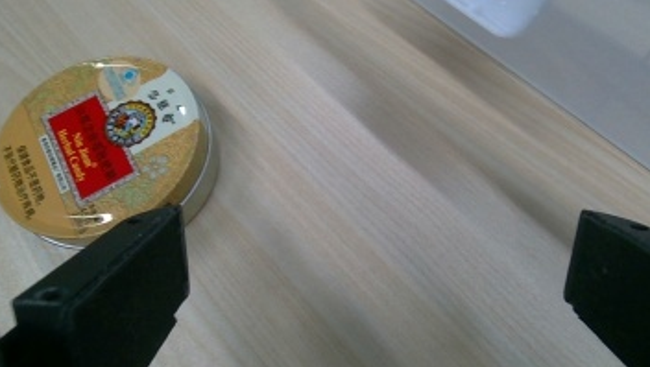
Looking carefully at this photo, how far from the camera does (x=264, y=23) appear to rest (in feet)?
0.600

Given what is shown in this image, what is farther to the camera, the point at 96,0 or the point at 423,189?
the point at 96,0

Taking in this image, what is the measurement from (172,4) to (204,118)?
0.282 ft

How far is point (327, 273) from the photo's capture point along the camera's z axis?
13.6 centimetres

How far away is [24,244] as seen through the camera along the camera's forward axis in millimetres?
147

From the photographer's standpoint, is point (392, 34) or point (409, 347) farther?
point (392, 34)

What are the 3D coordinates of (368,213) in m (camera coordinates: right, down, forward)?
(0.016, 0.011, 0.144)

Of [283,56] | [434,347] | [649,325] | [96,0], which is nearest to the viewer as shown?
[649,325]

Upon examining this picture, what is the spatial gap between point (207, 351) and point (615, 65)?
192 mm

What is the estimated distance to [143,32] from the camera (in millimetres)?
185

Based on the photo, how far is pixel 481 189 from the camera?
0.476 ft

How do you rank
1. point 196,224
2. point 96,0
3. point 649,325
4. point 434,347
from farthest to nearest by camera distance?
1. point 96,0
2. point 196,224
3. point 434,347
4. point 649,325

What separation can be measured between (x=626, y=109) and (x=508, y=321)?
0.324 ft

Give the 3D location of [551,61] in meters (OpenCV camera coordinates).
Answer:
(0.095, -0.051, 0.165)

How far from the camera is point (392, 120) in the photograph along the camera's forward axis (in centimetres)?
15.8

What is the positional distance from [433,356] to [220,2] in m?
0.175

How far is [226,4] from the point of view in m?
0.189

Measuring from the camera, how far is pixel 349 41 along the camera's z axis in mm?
176

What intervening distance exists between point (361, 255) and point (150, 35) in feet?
0.451

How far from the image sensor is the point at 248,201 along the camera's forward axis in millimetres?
148

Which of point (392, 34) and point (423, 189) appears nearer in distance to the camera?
point (423, 189)

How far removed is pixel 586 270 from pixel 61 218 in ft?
0.463

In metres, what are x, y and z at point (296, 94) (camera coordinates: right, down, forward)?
(-0.012, -0.036, 0.166)
